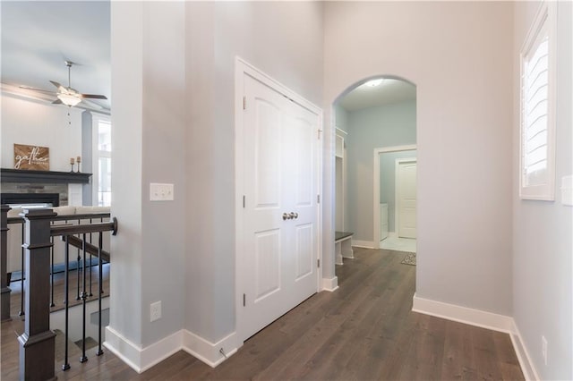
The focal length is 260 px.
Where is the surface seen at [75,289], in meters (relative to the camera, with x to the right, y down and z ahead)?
(-2.49, 1.17, 3.06)

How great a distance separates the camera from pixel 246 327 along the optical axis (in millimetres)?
1989

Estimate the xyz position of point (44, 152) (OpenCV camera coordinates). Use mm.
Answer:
(-5537, -870, 5922)

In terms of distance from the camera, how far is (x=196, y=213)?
1825mm

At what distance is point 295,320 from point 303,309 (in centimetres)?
23

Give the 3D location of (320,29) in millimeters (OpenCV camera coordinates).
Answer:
(397, -1910, 3061)

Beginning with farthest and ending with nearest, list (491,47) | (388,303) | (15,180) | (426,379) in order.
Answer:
(15,180) → (388,303) → (491,47) → (426,379)

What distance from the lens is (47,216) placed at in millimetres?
1491

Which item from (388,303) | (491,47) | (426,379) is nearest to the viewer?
(426,379)

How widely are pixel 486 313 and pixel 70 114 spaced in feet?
28.2

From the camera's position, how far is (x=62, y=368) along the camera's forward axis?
164cm

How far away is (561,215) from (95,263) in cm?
496

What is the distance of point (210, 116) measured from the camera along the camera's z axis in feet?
5.73

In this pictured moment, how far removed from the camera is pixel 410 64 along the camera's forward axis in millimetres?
2590

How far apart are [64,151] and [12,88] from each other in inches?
60.0

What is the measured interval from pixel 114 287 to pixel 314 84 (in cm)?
270

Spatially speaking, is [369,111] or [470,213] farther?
[369,111]

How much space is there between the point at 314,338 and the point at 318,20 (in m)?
3.30

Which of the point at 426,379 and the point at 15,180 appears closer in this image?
the point at 426,379

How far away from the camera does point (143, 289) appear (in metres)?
1.68

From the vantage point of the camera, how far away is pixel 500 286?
2.17 m

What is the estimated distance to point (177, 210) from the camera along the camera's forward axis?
1865mm

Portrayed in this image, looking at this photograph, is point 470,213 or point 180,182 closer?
point 180,182
